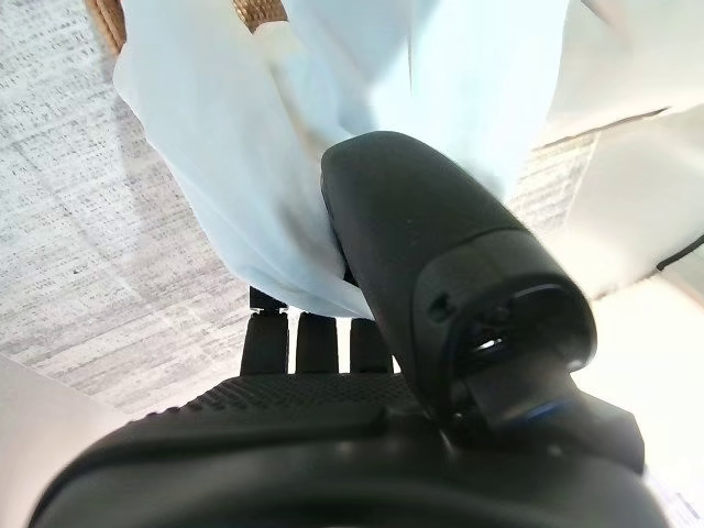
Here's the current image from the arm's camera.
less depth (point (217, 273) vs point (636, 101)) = Point (636, 101)
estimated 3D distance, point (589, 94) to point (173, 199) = 946 millimeters
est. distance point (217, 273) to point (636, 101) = 1161 millimeters
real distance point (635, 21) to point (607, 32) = 31 millimeters
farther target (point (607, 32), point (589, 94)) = Point (589, 94)
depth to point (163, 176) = 874 millimeters
